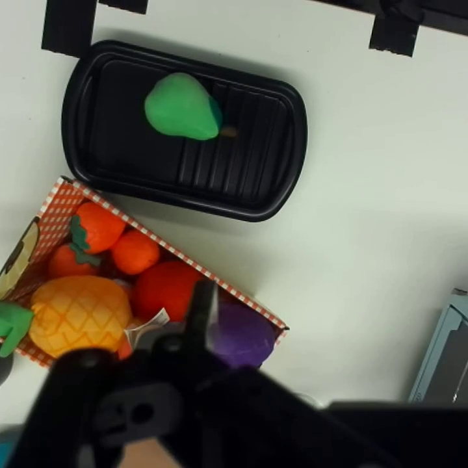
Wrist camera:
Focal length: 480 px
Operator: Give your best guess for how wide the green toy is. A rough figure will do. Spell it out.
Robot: eight centimetres
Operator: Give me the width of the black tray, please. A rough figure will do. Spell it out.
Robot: fifteen centimetres
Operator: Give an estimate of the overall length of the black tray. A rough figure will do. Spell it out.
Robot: twenty-six centimetres
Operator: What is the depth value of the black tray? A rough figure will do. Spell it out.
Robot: fifty-four centimetres
